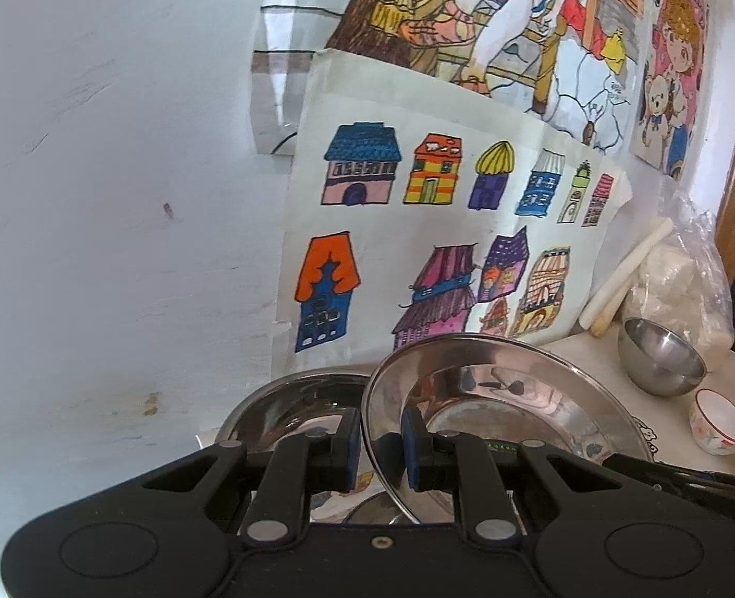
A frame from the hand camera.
> Please report the distance between the lens and the surface at (x=431, y=97).
(1) 21.2 cm
(2) 44.1 cm
(1) 21.2 cm
> Please report the distance between the lens and the surface at (x=522, y=272).
(1) 282.5 cm
(2) 69.0 cm
(3) 34.1 cm
(4) 139.6 cm
(3) 34.1 cm
> Please report the distance between the lens and the surface at (x=473, y=50).
(1) 20.6 cm
(2) 40.4 cm
(1) 20.6 cm
> Please report the distance between the lens and the surface at (x=217, y=38).
(1) 122.7 cm
(2) 29.3 cm
(3) 59.9 cm
(4) 14.3 cm
(4) 14.3 cm
> Please report the distance between the lens and the surface at (x=429, y=35).
(1) 19.0 cm
(2) 9.5 cm
(1) 19.0 cm
> Please report the distance between the lens and the surface at (x=649, y=172).
(1) 68.0 cm
(2) 39.3 cm
(2) 39.3 cm
> Check whether the distance from the camera to the surface at (x=149, y=265) exceeds 40 cm.
(1) No
(2) Yes
(1) No
> Work out how far the surface at (x=217, y=38) is from the surface at (x=429, y=35).
(1) 17.1 cm
(2) 12.1 cm
(2) 12.1 cm
